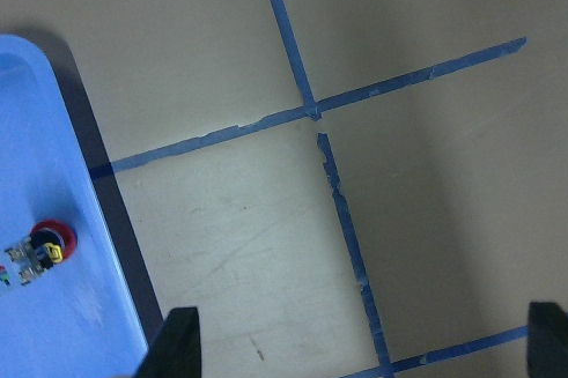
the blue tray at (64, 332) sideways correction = left 23.5 centimeters
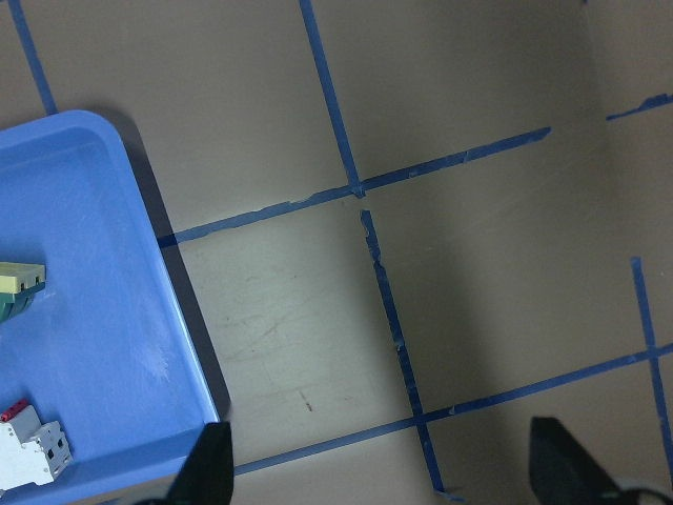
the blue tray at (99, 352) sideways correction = left 24.1 centimeters
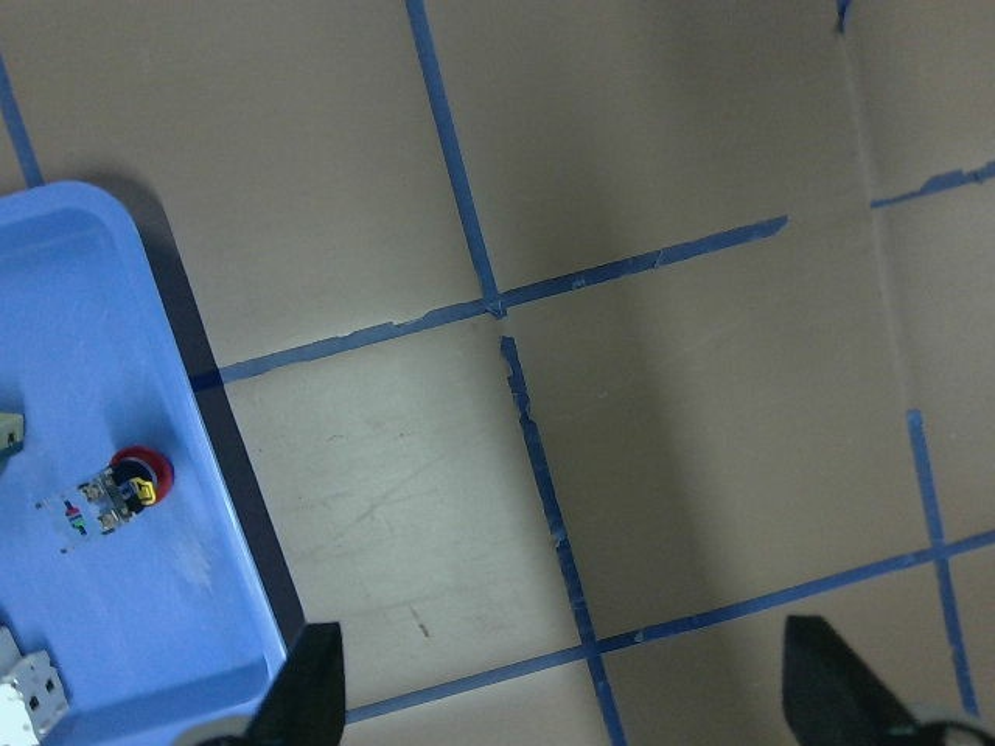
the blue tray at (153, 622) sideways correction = left 23.2 centimeters
